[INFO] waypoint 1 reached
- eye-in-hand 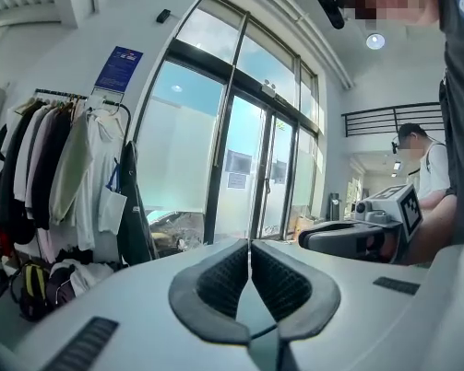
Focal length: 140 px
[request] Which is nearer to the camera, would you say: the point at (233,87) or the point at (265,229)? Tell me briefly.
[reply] the point at (233,87)
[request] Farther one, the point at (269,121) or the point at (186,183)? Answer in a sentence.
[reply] I think the point at (269,121).
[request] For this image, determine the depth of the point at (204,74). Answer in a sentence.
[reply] It's about 1.54 metres away.
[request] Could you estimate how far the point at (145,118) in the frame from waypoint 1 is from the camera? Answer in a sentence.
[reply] The point at (145,118) in the frame from waypoint 1 sits about 1.33 metres away.
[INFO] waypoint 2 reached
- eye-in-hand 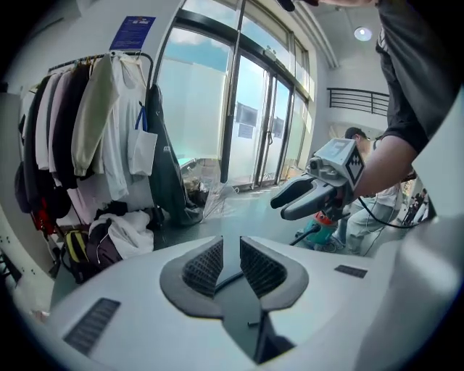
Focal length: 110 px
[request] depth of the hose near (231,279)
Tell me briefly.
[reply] Depth: 0.65 metres.
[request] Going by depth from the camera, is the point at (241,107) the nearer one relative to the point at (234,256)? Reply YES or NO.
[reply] NO.
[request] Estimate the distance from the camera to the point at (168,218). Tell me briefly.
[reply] Depth: 1.12 metres.
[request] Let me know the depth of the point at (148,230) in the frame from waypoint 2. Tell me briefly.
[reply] 0.73 metres.
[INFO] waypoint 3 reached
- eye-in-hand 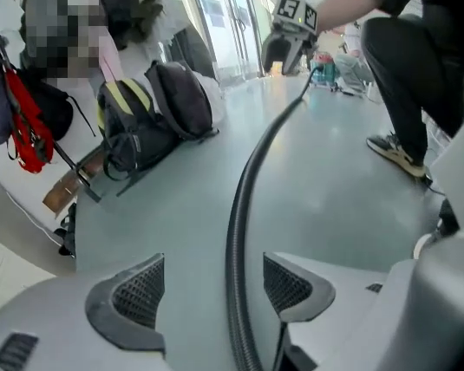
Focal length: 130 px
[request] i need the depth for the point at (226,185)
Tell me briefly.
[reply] Roughly 0.40 metres from the viewpoint.
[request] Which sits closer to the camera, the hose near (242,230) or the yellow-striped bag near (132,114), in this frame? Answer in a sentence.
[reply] The nearer one is the hose.
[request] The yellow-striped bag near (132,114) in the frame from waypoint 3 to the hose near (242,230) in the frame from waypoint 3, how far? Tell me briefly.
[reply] Roughly 0.59 metres.
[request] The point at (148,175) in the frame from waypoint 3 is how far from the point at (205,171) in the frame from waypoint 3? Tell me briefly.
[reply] About 0.27 metres.
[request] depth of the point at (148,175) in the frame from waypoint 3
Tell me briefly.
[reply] Close to 0.50 metres.
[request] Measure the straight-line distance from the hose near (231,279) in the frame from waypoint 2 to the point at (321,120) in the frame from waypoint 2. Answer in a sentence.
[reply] It comes to 4.15 metres.
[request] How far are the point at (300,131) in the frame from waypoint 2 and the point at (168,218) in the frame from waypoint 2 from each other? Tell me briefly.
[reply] Just about 3.51 metres.
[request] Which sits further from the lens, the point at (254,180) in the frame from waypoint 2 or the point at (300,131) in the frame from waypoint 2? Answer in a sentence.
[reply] The point at (300,131) in the frame from waypoint 2 is the farther one.
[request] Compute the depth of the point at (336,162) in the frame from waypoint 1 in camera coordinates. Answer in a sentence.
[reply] It's roughly 3.00 metres from the lens.
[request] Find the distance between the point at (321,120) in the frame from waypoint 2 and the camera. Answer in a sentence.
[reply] That's 2.48 metres.
